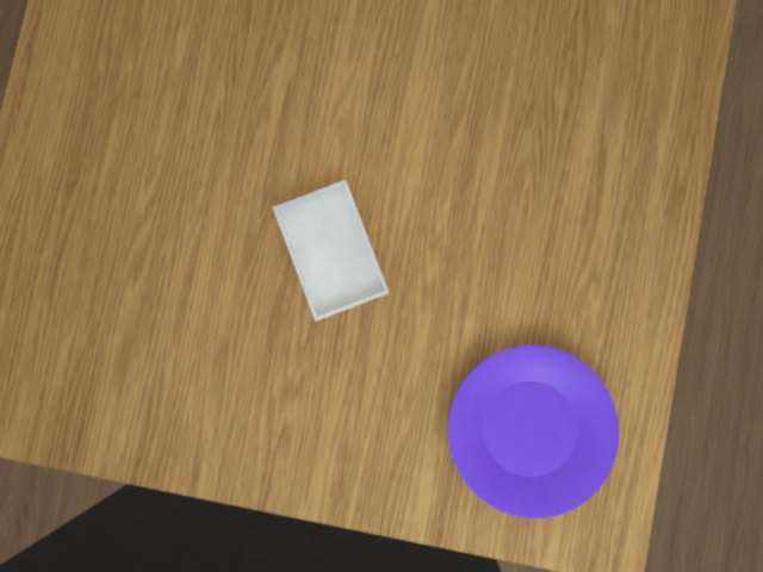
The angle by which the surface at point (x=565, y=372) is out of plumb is 73°.
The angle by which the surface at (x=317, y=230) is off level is 0°.
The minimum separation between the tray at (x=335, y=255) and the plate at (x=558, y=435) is 119 mm.
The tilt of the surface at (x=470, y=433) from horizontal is 20°.
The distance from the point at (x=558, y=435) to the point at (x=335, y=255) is 303 mm.
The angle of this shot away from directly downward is 4°.
